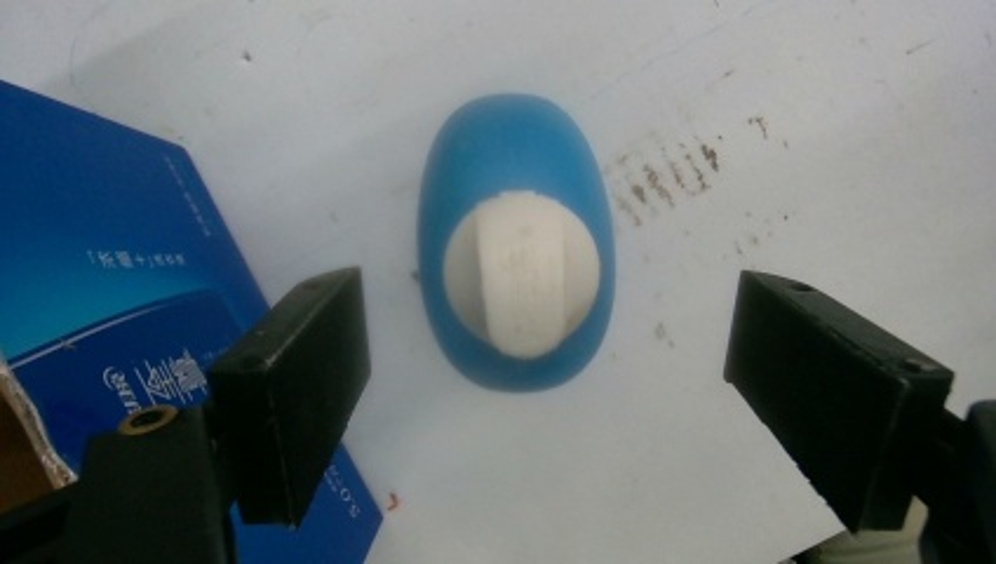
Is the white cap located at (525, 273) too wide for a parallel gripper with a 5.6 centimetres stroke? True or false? false
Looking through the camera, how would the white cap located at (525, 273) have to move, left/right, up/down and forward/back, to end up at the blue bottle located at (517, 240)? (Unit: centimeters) 0.1 centimetres to the left, 0.6 centimetres up, 0.2 centimetres forward
